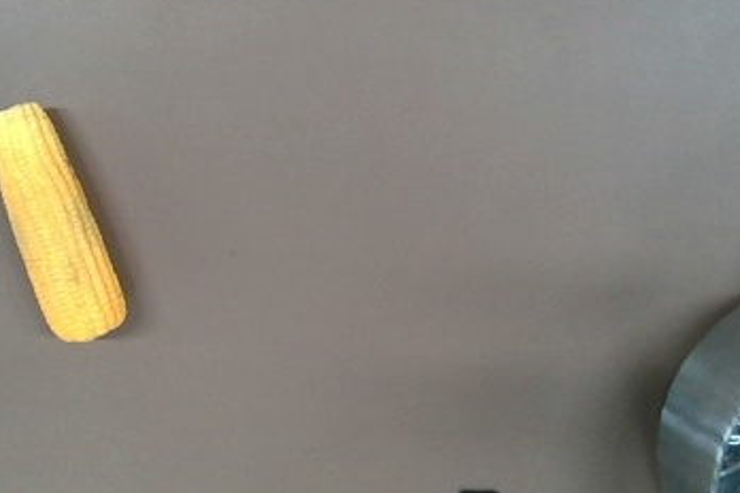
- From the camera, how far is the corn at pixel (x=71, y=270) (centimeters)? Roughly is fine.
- 50 cm, roughly.
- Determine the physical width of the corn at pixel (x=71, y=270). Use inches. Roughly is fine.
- Roughly 2 in.
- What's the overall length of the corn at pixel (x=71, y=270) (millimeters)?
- My estimate is 149 mm.
